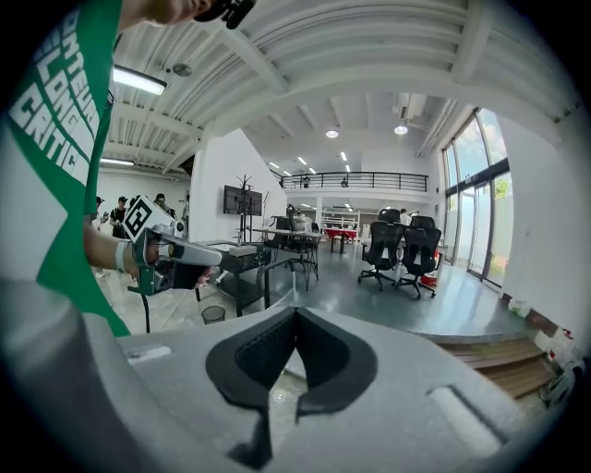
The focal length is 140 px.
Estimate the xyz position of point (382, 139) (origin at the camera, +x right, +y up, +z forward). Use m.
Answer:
(4.027, 4.766, 5.022)

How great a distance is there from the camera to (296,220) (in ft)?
13.07

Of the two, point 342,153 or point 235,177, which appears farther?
point 342,153

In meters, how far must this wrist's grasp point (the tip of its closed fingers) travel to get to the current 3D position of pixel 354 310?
1.56

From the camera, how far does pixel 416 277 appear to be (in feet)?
5.76

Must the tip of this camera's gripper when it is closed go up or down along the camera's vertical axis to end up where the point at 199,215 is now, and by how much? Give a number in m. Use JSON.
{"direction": "up", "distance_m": 0.605}

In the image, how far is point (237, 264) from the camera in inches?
45.42

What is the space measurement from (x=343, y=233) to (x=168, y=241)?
13.935 feet

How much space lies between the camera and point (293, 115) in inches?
188.81

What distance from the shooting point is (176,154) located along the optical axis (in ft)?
8.26

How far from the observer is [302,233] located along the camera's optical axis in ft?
5.85

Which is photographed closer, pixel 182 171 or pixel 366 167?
pixel 182 171

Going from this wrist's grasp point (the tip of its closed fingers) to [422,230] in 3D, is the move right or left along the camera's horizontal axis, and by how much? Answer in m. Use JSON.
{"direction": "right", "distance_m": 1.580}

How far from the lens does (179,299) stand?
1611mm

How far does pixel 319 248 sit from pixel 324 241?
1.58 meters

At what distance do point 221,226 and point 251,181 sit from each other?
5.436ft

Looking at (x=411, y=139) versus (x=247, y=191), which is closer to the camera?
(x=247, y=191)

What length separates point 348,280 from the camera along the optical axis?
85.91 inches

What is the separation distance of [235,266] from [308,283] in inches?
47.39

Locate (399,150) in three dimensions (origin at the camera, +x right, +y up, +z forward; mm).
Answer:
(4771, 4225, 4905)

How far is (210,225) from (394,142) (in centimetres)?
801.6

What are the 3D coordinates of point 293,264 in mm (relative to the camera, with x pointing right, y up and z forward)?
(-29, -225, 1327)

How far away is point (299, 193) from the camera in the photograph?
7.18m

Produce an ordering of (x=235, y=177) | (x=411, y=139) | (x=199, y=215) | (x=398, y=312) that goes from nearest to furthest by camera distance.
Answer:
1. (x=398, y=312)
2. (x=199, y=215)
3. (x=235, y=177)
4. (x=411, y=139)

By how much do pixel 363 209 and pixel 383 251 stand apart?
578.7 centimetres

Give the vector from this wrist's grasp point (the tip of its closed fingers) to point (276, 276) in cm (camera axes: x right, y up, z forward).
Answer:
(-31.5, -52.8, 213.5)

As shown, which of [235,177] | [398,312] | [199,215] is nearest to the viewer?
[398,312]
